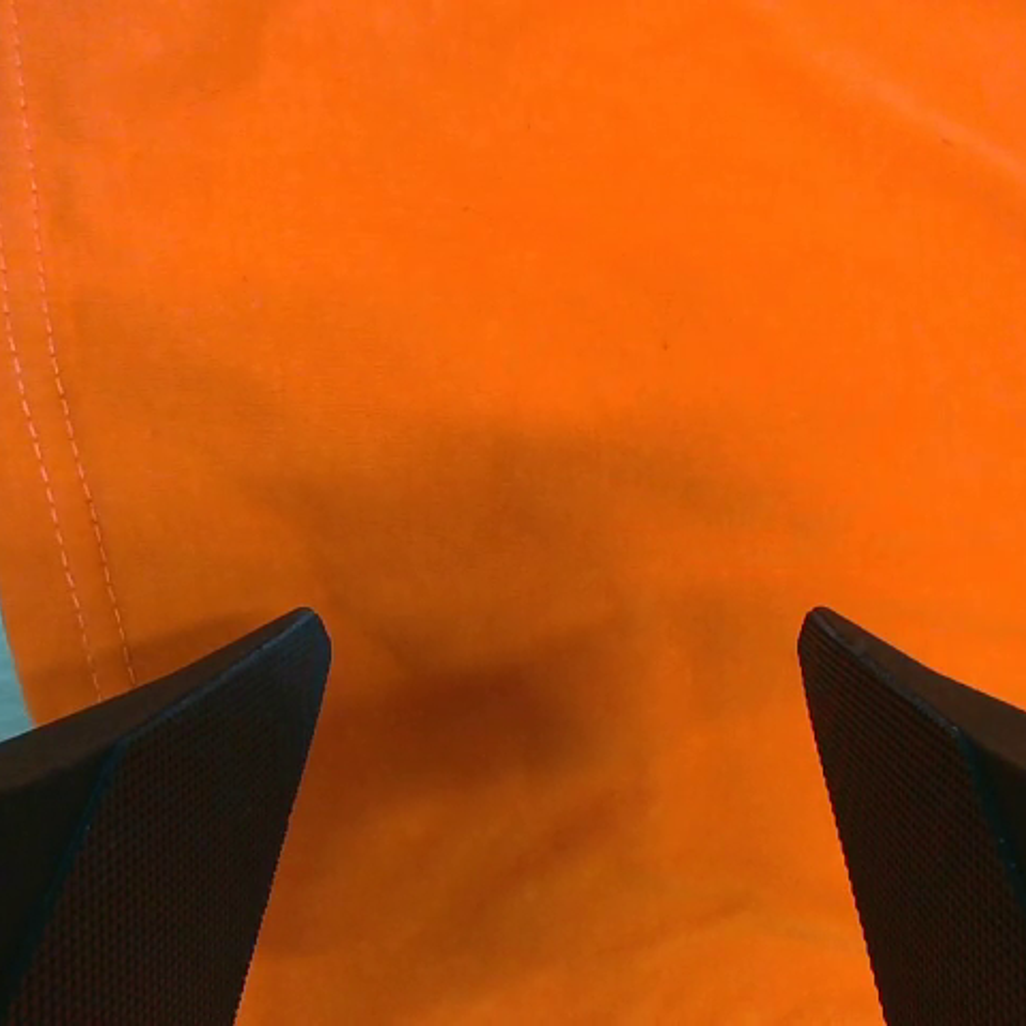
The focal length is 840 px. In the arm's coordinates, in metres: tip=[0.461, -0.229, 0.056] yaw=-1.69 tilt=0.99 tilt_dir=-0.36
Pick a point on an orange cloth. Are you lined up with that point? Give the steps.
Orange cloth: at (561, 343)
Going straight down, the gripper lands at: (514, 621)
Error right in the image ≈ 0.010 m
Error up in the image ≈ 0.061 m
Image right, in the arm's axes = (cos(yaw), sin(yaw)) = (cos(-1.69), sin(-1.69)) = (-0.119, -0.993)
Image up, in the arm's axes = (-sin(yaw), cos(yaw)) = (0.993, -0.119)
Move = error right * image right + error up * image up = 0.010 * (-0.119, -0.993) + 0.061 * (0.993, -0.119) = (0.059, -0.017) m
New position = tip + move = (0.461, -0.229) + (0.059, -0.017) = (0.520, -0.246) m
Length of the move = sqrt(0.059^2 + (-0.017)^2) = 0.061 m
Lined up (within 0.02 m)? 0.061 >= 0.02, so no
